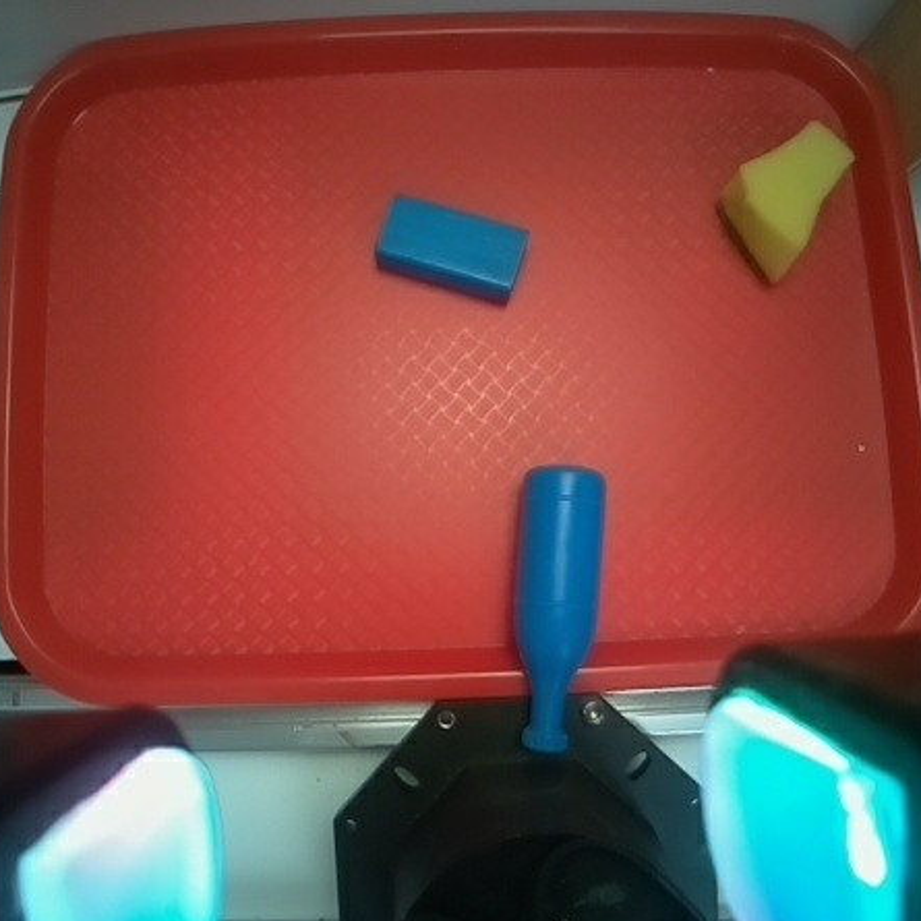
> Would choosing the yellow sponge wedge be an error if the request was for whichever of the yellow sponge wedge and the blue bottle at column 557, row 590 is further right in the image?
no
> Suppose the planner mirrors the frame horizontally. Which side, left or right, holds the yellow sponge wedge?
left
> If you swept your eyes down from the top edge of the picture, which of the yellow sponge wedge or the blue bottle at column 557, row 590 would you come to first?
the yellow sponge wedge
